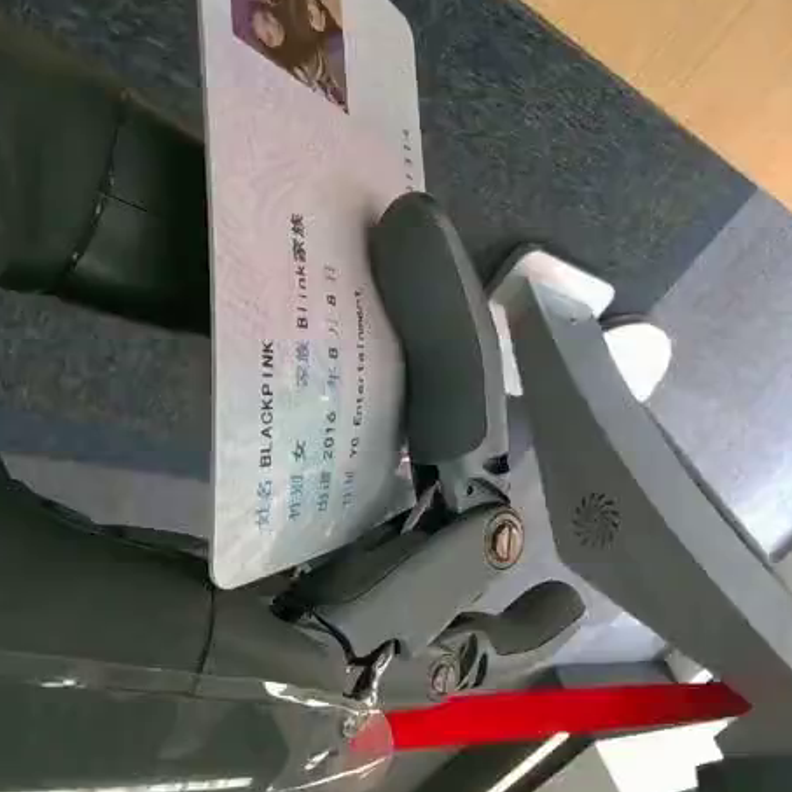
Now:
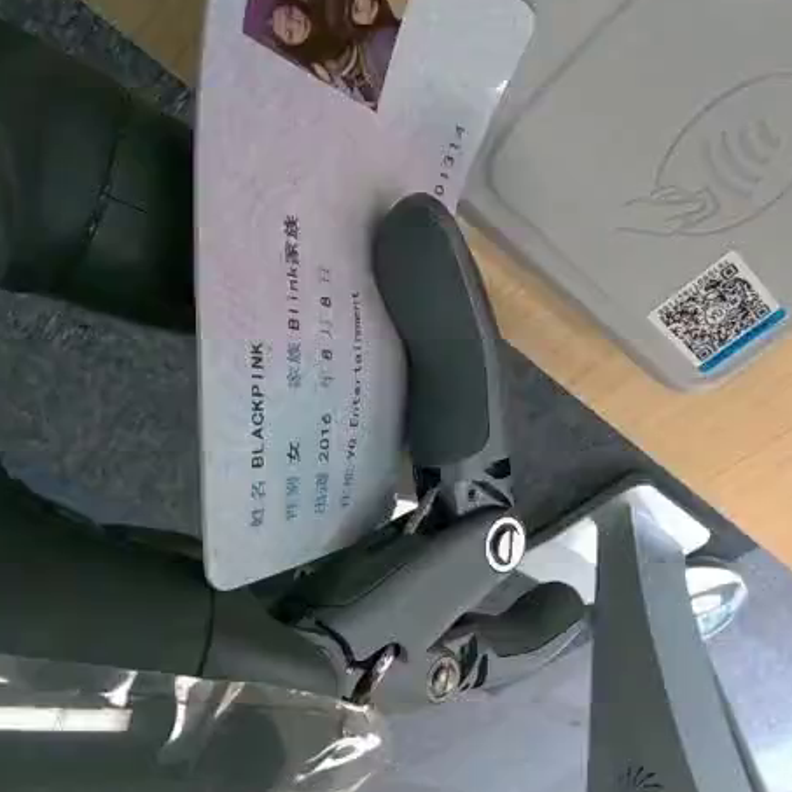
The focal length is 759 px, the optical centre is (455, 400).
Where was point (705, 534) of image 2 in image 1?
[610, 291]
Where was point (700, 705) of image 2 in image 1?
[636, 430]
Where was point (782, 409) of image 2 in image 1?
out of view
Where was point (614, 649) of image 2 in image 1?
[546, 405]
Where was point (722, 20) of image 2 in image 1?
out of view
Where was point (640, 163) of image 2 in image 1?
out of view
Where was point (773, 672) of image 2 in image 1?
[720, 421]
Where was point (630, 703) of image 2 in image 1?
[571, 444]
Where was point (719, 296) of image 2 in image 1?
out of view
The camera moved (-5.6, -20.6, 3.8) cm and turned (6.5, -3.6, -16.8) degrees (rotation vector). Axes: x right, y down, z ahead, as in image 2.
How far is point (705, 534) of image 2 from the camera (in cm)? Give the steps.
In image 1: (610, 291)
Lens distortion: small
Corrected for the turn = (610, 291) rotated by (-6.5, 3.6, 16.8) degrees = (671, 432)
Shift in y = 432 - 534 = -102 px
Pixels from centre = 432 - 400 = 32 px
Depth = (focal length * move down - pixels from centre * move ahead) / shift = (759 * (-20.6) - 32 * 3.8) / (-102) = (-15635.4 - 121.6) / (-102) = -15757 / (-102) = 154.5 cm
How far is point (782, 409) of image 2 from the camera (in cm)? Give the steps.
In image 1: out of view, so can't triangulate
Estimated depth: about 23.2 cm
